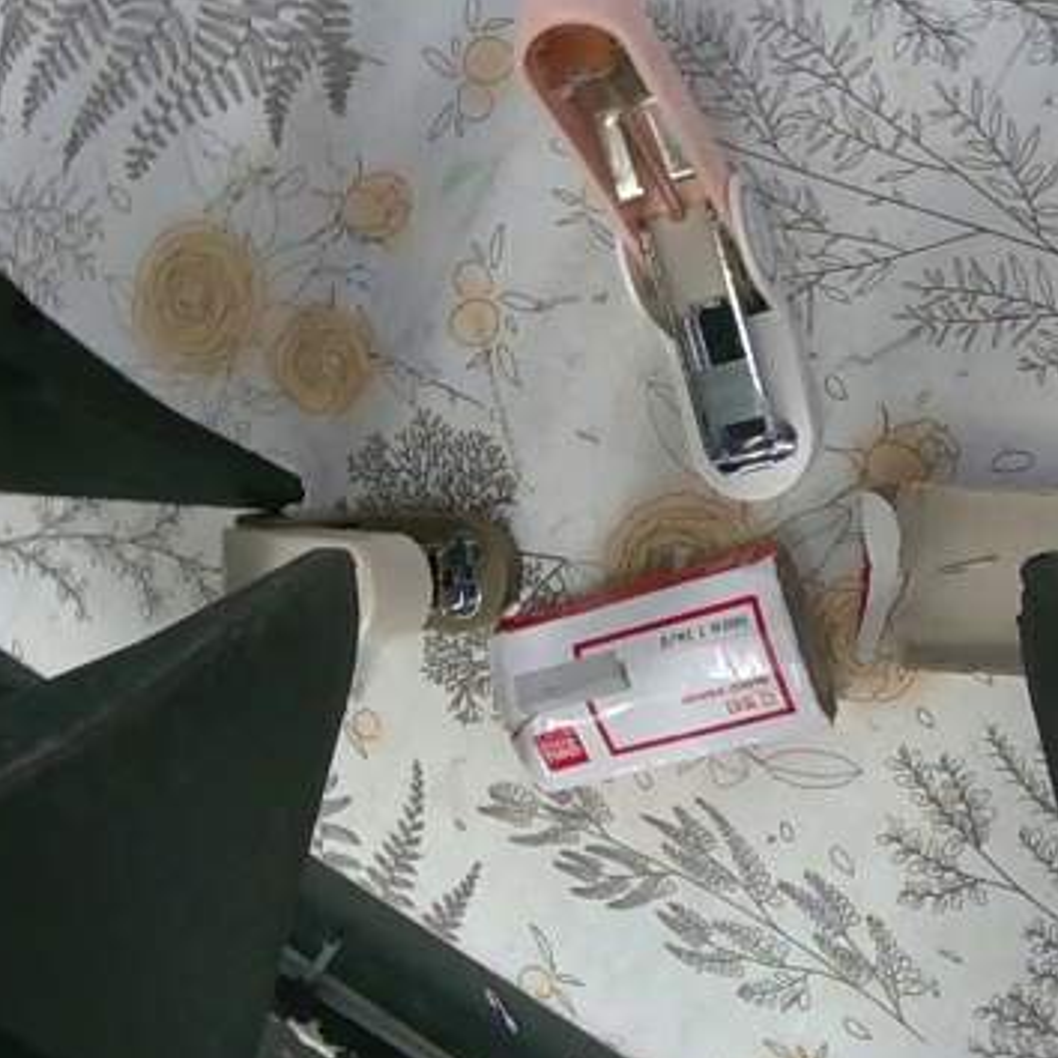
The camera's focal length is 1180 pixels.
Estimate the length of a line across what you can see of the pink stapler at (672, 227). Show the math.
Physical span ≈ 2.7 cm
Edges: (620, 250), (740, 198)
Span in pixels = √((740 − 620)² + (250 − 198)²) = 131 px
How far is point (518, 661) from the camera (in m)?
0.253
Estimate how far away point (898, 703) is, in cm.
24.8
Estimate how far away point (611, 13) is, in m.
0.193
